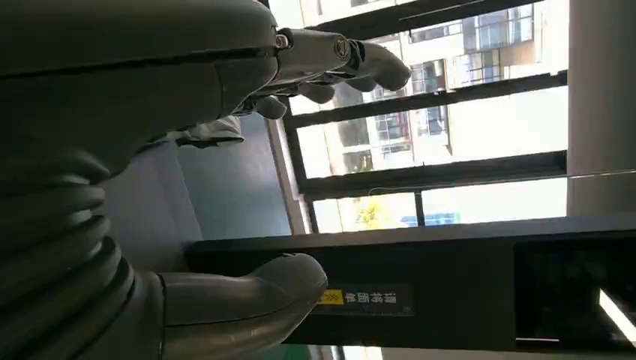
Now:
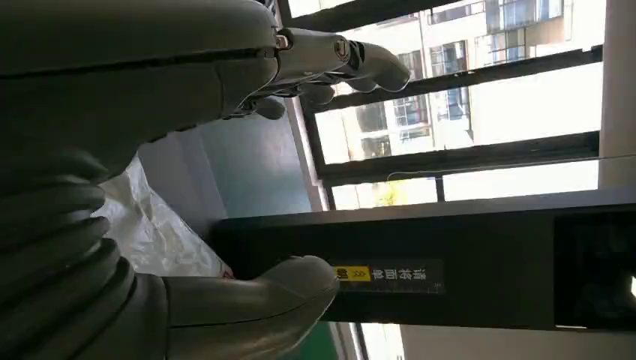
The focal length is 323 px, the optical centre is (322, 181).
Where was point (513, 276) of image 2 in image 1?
[478, 299]
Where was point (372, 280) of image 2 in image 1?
[345, 303]
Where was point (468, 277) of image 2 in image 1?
[436, 300]
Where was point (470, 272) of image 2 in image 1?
[438, 296]
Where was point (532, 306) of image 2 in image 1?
[496, 328]
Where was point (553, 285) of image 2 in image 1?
[514, 308]
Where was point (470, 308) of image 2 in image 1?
[439, 331]
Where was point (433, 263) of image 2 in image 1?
[404, 287]
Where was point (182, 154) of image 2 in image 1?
[158, 177]
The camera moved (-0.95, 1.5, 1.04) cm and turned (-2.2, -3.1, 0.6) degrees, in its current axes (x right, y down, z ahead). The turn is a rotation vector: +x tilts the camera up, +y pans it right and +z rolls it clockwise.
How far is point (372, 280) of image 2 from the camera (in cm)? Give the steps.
Match in image 1: (345, 303)
Lens distortion: small
With the camera's turn undone = (345, 303) rotated by (2.2, 3.1, -0.6) degrees = (363, 289)
Shift in x = 363 − 372 = -9 px, too small to triangulate
Depth by eye ≈ 38.2 cm
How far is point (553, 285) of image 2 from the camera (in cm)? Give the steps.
Match in image 1: (514, 308)
Lens distortion: small
With the camera's turn undone = (514, 308) rotated by (2.2, 3.1, -0.6) degrees = (537, 296)
Shift in x = 537 − 553 = -16 px
Pixels from centre = 537 − 322 = 215 px
Depth = (focal length × move right − pixels from centre × move ahead) ÷ shift = (323 × (-0.95) − 215 × 1.04) ÷ (-16) = (-306.85 − 223.6) ÷ (-16) = -530.45 ÷ (-16) = 33.2 cm
